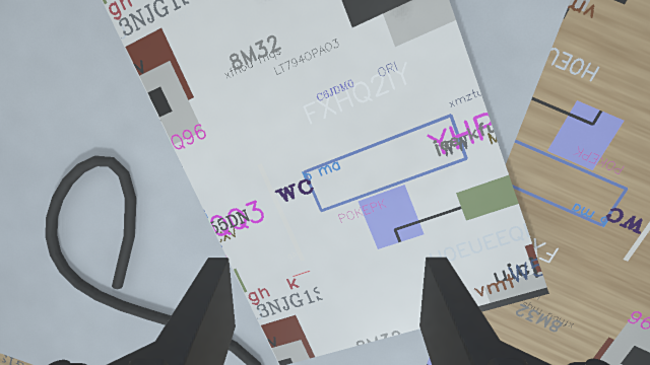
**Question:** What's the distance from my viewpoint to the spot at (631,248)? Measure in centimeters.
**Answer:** 21.8 centimeters

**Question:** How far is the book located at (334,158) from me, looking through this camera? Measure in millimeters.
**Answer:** 211 millimeters

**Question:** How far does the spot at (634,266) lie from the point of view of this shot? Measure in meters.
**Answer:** 0.220 meters

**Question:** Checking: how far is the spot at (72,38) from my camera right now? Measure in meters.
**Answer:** 0.236 meters

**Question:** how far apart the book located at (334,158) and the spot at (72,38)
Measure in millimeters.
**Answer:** 166 millimeters

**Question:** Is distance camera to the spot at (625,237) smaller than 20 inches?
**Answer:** yep

